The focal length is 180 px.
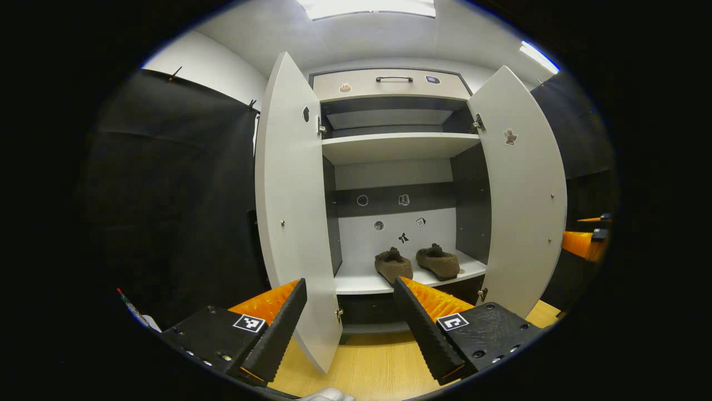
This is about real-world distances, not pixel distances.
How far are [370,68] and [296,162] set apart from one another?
1.521 feet

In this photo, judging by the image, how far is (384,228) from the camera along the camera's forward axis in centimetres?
67.2

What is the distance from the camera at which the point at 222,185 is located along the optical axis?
27.76 inches

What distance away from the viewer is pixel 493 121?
0.969 ft

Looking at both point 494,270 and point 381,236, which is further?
point 381,236

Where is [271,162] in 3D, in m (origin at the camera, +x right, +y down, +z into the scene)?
(-0.102, -0.057, 0.196)

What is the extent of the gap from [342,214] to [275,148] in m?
0.499

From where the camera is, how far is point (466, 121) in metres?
0.423

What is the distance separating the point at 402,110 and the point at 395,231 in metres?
0.504

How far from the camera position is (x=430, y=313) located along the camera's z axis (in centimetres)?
7.8

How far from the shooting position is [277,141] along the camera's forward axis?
0.209 m

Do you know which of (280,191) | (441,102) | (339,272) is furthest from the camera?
(339,272)

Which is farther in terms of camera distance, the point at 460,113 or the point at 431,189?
the point at 431,189

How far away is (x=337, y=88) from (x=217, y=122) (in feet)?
2.289

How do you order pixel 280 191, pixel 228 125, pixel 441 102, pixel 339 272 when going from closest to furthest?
pixel 280 191, pixel 441 102, pixel 339 272, pixel 228 125

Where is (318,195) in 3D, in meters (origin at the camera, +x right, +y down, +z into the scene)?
(-0.080, -0.019, 0.384)

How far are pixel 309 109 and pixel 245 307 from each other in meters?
0.409

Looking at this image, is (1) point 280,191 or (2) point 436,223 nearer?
(1) point 280,191

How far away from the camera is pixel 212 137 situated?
2.017 feet

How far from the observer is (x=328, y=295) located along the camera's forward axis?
1.201 feet

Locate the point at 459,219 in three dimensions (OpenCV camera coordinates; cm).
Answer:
(41.1, 7.2, 61.3)

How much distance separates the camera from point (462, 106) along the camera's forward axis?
418mm

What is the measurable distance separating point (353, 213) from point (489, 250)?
503mm
